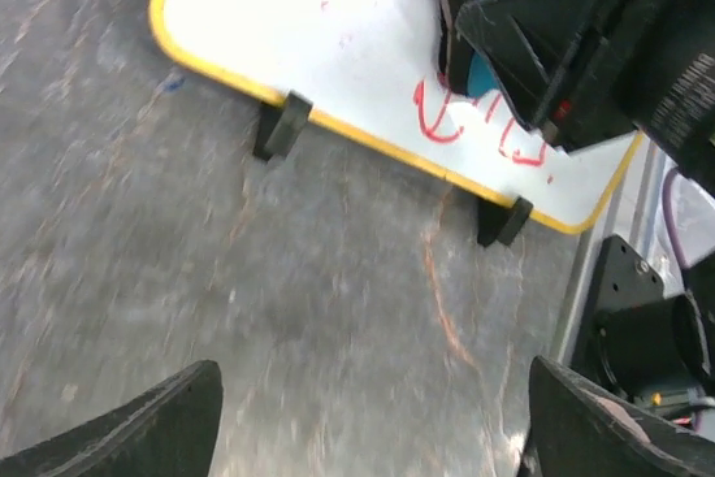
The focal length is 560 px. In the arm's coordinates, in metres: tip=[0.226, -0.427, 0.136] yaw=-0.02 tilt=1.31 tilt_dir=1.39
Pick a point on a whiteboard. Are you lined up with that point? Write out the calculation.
Whiteboard: at (332, 44)
Where the gripper would land if lowered vertically: (233, 434)
Error right in the image ≈ 0.016 m
Error up in the image ≈ 0.185 m
Image right, in the arm's axes = (cos(yaw), sin(yaw)) = (cos(-0.02), sin(-0.02)) = (1.000, -0.020)
Image up, in the arm's axes = (-sin(yaw), cos(yaw)) = (0.020, 1.000)
Move = error right × image right + error up × image up = 0.016 × (1.000, -0.020) + 0.185 × (0.020, 1.000) = (0.020, 0.185) m
Goal = tip + move = (0.226, -0.427) + (0.020, 0.185) = (0.246, -0.242) m
Distance to move = √(0.020² + 0.185²) = 0.186 m
Lined up (within 0.02 m)? 0.186 ≥ 0.02, so no
